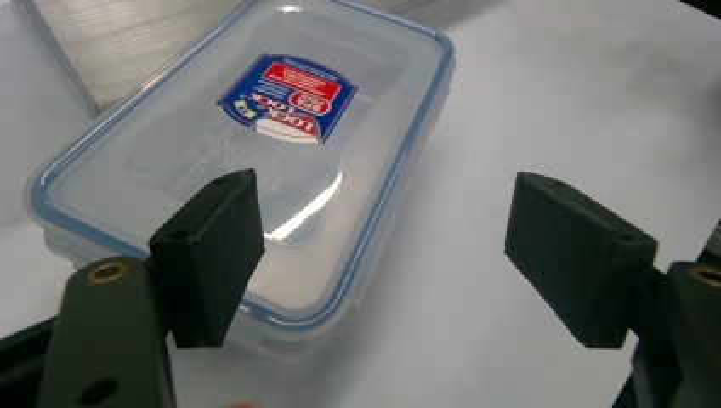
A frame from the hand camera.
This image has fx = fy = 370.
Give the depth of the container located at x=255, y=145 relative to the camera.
about 6 in
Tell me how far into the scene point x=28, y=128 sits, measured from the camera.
about 9 in
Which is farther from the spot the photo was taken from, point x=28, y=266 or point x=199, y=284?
point x=28, y=266
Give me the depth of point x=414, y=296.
about 8 in
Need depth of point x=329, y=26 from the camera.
about 8 in
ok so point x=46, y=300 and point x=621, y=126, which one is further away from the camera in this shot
point x=621, y=126
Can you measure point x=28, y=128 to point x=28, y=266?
about 4 in
